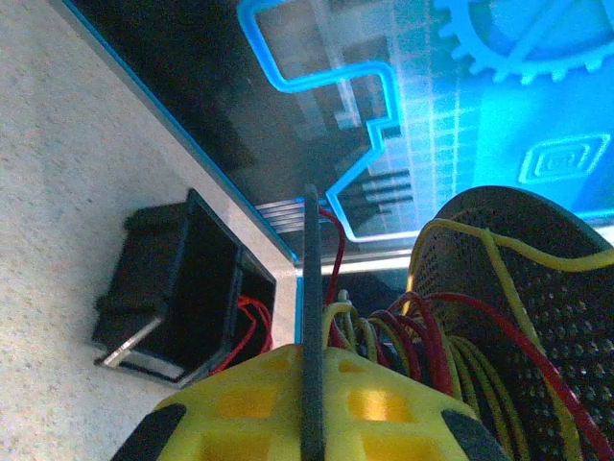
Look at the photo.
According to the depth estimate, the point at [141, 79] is 46.8 centimeters from the camera.
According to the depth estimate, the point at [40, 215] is 30.9 centimeters from the camera.
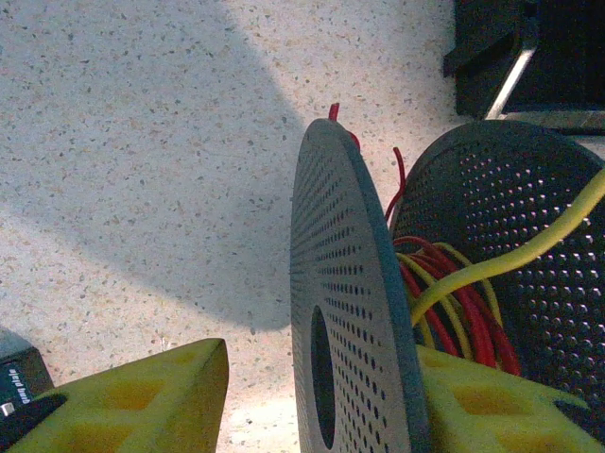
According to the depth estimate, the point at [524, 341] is 12.2 centimeters from the camera.
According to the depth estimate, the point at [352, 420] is 9.4 centimeters from the camera.
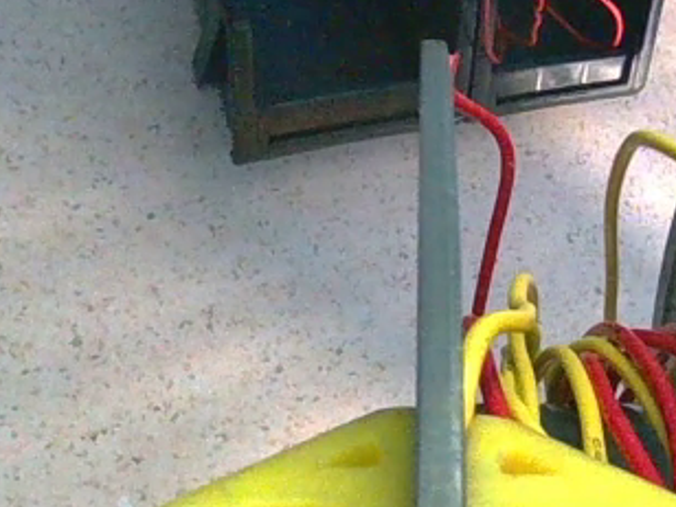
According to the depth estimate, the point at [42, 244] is 38.1 centimeters from the camera.
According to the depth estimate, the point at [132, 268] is 38.9 centimeters from the camera.
